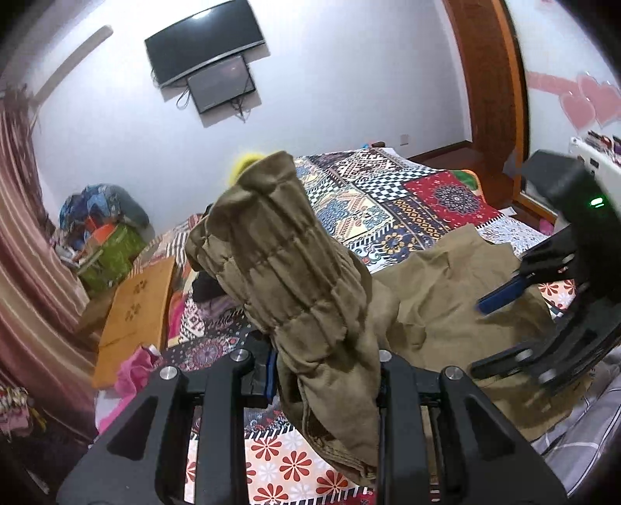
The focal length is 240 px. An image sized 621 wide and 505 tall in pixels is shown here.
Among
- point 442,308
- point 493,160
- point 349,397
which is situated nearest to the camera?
point 349,397

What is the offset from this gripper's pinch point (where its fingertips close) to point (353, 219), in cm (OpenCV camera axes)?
(8.6, -9.8, 34.4)

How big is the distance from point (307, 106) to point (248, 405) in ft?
5.697

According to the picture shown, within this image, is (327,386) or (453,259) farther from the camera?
(453,259)

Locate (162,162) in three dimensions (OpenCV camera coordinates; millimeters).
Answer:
(-1022, -605, 1331)

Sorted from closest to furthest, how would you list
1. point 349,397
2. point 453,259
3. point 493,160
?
point 349,397, point 453,259, point 493,160

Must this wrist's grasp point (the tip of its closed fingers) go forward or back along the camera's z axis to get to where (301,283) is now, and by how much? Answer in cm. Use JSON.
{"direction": "back", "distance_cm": 5.2}

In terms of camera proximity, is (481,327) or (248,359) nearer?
(248,359)

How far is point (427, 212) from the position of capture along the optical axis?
1.445 feet

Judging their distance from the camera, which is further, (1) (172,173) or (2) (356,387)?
(1) (172,173)

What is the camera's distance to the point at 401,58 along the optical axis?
1.363 meters

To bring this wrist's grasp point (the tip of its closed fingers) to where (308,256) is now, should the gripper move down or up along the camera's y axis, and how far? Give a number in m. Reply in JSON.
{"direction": "up", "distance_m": 0.033}

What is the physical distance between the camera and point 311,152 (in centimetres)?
164.8

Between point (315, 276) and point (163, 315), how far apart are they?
670 mm

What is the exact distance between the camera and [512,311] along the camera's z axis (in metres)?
0.183

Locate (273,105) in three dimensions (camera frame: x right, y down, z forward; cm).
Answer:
(-25.4, -97.4, 137.9)

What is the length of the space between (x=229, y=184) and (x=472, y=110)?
90.74 inches

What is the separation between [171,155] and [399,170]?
1.458m

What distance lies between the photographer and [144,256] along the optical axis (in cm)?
97.0

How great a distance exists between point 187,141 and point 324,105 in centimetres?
98.1

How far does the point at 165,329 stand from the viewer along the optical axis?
0.542 meters

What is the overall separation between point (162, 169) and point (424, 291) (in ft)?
5.633

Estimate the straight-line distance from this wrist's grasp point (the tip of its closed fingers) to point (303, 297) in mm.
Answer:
57

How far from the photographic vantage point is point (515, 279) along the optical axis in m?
0.150

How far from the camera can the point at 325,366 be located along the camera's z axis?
7.5 centimetres

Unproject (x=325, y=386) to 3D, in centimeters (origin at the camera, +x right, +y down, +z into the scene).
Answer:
(0.5, 4.6, 7.1)

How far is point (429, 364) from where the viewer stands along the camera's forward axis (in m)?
0.183
